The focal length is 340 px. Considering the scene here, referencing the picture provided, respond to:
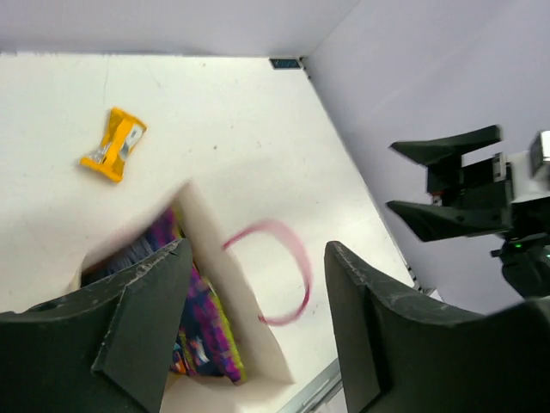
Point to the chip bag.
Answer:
(203,328)

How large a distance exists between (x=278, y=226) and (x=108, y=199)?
327 mm

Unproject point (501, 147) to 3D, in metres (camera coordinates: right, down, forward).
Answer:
(0.497, -0.133, 0.713)

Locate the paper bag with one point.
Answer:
(237, 296)

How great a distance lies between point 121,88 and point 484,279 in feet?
2.981

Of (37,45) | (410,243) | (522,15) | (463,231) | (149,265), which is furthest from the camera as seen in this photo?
(410,243)

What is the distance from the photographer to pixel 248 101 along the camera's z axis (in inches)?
30.73

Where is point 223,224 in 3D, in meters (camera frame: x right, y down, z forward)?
(-0.083, 0.028, 0.631)

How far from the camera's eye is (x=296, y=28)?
2.709 ft

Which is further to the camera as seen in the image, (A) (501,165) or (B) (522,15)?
(B) (522,15)

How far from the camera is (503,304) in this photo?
80.1 centimetres

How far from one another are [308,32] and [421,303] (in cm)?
92.5

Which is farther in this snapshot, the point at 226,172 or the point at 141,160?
the point at 226,172

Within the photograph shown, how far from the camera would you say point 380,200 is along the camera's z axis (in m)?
0.953

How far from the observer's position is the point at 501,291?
79.6 cm

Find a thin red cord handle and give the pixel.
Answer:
(279, 268)

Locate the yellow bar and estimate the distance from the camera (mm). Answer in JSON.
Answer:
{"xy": [113, 144], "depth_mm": 534}

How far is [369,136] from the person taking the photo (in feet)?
3.003

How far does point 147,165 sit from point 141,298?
1.741ft

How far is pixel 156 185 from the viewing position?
58.3 centimetres

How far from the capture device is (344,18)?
875 millimetres
